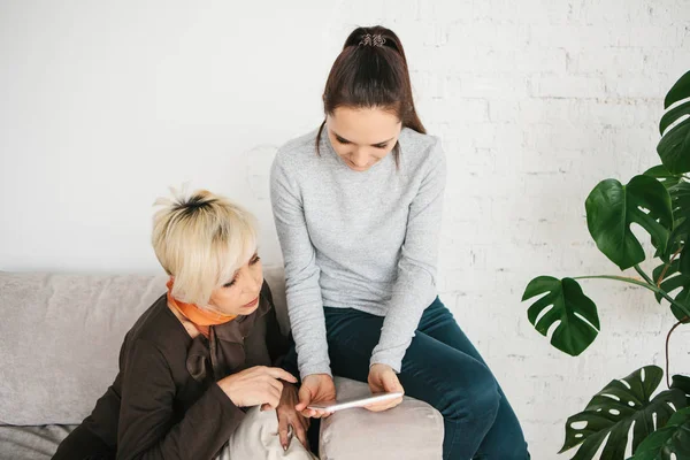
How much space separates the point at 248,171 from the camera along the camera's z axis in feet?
6.43

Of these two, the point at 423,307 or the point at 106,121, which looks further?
the point at 106,121

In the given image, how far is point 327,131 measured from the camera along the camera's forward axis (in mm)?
1490

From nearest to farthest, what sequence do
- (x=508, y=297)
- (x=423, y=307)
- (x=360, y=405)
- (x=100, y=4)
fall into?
1. (x=360, y=405)
2. (x=423, y=307)
3. (x=100, y=4)
4. (x=508, y=297)

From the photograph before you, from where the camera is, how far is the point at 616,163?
202cm

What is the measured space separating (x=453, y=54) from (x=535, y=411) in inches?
51.5

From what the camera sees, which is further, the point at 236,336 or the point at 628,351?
the point at 628,351

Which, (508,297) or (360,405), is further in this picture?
(508,297)

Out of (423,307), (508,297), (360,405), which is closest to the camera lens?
(360,405)

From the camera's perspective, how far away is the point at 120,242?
2.00 metres

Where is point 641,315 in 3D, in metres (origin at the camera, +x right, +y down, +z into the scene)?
(1.05, 0.30, 2.17)

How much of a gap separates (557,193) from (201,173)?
1.17 meters

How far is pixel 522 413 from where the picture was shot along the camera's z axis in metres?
2.25

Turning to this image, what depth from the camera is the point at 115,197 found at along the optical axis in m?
1.96

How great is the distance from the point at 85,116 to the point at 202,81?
1.25 feet

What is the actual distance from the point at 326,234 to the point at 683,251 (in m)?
0.85

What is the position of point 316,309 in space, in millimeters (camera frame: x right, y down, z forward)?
(-67, 191, 1464)

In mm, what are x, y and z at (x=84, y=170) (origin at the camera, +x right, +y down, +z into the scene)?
(-821, -187, 1934)

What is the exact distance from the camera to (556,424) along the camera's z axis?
2.26 m

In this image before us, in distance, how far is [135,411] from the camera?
1.24m

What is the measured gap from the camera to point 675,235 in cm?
150

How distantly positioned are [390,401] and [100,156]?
1.24m

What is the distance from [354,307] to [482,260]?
73 centimetres
